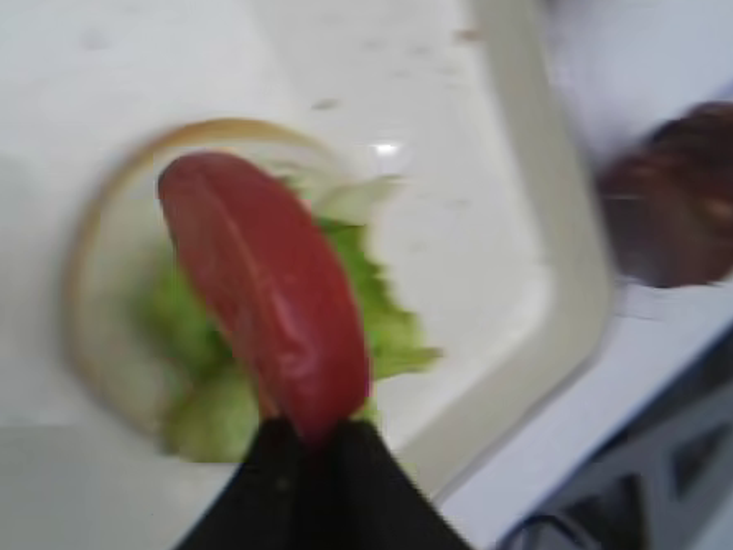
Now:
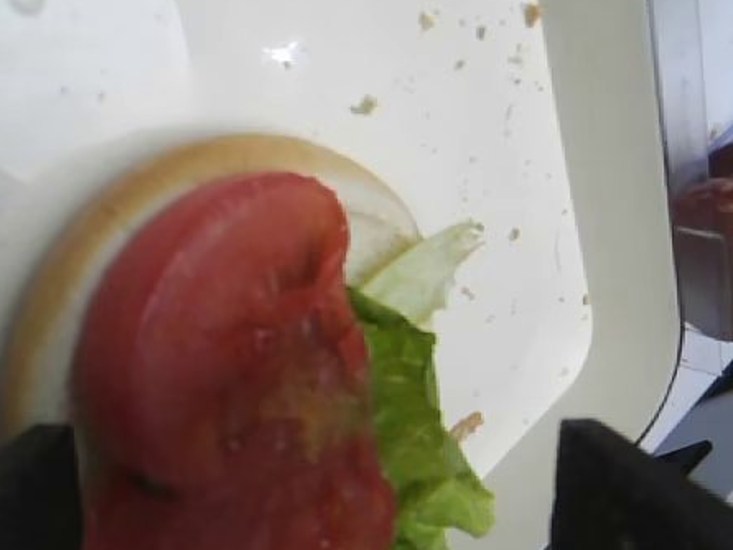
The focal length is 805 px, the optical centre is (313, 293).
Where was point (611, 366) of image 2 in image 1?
[570, 314]
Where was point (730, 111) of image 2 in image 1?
[675, 108]
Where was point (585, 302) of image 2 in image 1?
[540, 262]
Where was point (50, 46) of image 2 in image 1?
[99, 66]
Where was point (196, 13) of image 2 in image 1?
[192, 43]
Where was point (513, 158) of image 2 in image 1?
[454, 142]
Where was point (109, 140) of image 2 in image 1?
[138, 123]
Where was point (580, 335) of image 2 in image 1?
[542, 290]
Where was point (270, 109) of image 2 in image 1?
[248, 104]
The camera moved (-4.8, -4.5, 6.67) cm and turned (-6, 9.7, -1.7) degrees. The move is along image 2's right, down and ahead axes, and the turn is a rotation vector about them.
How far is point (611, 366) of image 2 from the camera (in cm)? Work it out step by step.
Match in image 1: (570, 314)
Lens distortion: small
Corrected for the turn = (570, 314) rotated by (6, -9.7, 1.7) degrees = (427, 236)
Shift in x = 427 - 611 = -184 px
Pixels from centre = 427 - 313 = 114 px
Depth = (focal length × move right - pixels from centre × move ahead) / shift = (805 × (-4.8) - 114 × 6.67) / (-184) = (-3864 - 760.38) / (-184) = -4624.38 / (-184) = 25.1 cm
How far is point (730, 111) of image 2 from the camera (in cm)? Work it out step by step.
Match in image 1: (675, 108)
Lens distortion: small
Corrected for the turn = (675, 108) rotated by (6, -9.7, 1.7) degrees = (535, 39)
Shift in x = 535 - 730 = -195 px
Pixels from centre = 535 - 313 = 222 px
Depth = (focal length × move right - pixels from centre × move ahead) / shift = (805 × (-4.8) - 222 × 6.67) / (-195) = (-3864 - 1480.74) / (-195) = -5344.74 / (-195) = 27.4 cm
